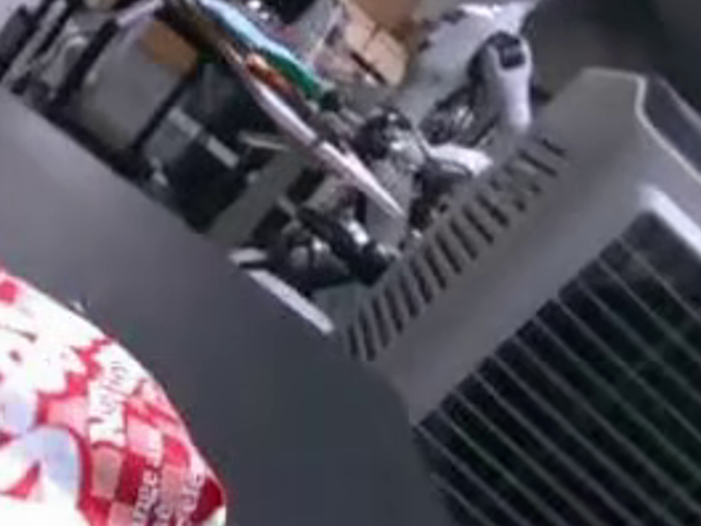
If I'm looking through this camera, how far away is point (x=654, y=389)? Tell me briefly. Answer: 1.124 m.
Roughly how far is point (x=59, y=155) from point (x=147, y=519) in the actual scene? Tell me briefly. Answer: Looks like 0.305 m.
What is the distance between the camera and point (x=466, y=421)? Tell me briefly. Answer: Close to 1.124 m.
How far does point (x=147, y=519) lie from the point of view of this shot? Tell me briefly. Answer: Depth: 0.234 m.
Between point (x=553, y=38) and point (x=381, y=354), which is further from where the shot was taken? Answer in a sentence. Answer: Point (x=553, y=38) is more distant.
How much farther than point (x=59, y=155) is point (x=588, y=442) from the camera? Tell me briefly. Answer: Around 0.647 m, I think.
